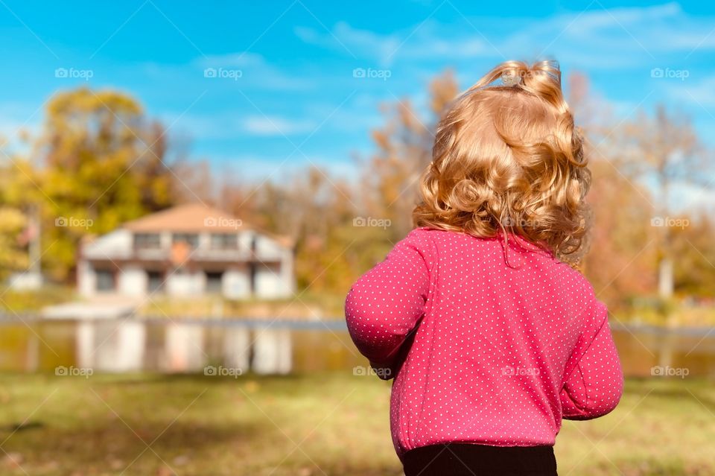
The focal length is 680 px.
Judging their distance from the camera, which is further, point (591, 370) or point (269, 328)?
point (269, 328)

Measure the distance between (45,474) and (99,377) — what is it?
10.6 feet

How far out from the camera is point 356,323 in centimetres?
120

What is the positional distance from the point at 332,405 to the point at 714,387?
3.83m

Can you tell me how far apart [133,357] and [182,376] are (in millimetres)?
4241

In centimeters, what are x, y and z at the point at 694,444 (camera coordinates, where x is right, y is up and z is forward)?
(219, -134, 442)

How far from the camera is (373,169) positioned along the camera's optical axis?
19953 mm

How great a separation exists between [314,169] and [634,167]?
12.8 metres

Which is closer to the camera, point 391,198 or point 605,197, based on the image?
point 605,197

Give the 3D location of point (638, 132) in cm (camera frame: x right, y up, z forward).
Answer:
(744, 280, 1802)

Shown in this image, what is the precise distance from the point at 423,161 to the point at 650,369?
9.34 metres

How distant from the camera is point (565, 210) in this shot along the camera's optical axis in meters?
1.39

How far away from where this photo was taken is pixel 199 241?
27.2 meters

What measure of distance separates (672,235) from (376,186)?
30.7 feet

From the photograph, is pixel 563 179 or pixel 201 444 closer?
pixel 563 179

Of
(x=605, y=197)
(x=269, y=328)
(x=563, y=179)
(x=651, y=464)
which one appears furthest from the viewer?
(x=269, y=328)

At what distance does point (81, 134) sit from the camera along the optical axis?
86.5ft

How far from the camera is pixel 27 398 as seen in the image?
5.52 m

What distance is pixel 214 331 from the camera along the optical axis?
15.8 m

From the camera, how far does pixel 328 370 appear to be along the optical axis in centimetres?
919

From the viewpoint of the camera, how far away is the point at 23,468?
370cm

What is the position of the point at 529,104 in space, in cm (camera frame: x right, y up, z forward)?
(34, 27, 136)

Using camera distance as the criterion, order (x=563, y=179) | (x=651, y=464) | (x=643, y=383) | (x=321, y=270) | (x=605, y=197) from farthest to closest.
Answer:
(x=321, y=270)
(x=605, y=197)
(x=643, y=383)
(x=651, y=464)
(x=563, y=179)
